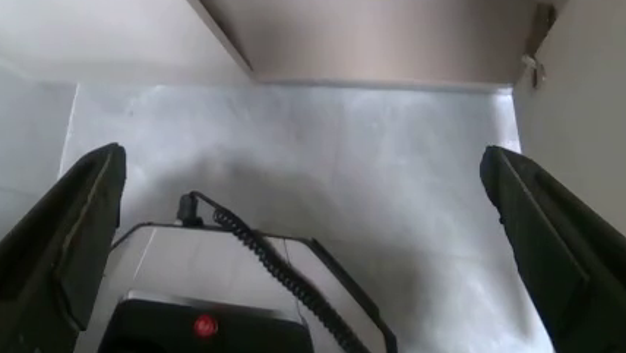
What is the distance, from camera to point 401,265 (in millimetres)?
809

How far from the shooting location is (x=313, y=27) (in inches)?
31.70

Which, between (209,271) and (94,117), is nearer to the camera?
(209,271)

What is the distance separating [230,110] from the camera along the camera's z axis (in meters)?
0.916

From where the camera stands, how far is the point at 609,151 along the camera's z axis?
0.427 metres

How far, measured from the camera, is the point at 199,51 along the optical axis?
2.117ft

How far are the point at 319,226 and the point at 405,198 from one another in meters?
0.155

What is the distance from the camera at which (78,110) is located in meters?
0.956

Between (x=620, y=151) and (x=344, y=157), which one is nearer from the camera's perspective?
(x=620, y=151)

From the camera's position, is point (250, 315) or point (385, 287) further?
point (385, 287)

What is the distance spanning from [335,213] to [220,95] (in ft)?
1.060

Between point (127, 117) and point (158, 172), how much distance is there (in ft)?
0.447

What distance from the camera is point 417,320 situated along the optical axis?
78.7cm

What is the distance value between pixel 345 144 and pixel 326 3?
24.4cm

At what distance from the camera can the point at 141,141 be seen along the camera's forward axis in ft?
3.038

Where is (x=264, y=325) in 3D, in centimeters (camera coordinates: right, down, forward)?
(-6.1, 18.3, 58.4)

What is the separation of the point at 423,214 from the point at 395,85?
0.221 m

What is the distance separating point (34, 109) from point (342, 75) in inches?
22.60

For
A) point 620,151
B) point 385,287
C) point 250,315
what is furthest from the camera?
point 385,287

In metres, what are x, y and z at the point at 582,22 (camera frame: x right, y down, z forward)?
(0.252, -0.145, 0.469)

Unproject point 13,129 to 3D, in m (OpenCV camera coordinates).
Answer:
(-0.536, -0.084, 0.808)

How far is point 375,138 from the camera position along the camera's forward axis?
0.864 m

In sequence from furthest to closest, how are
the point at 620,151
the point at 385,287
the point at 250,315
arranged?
the point at 385,287
the point at 250,315
the point at 620,151
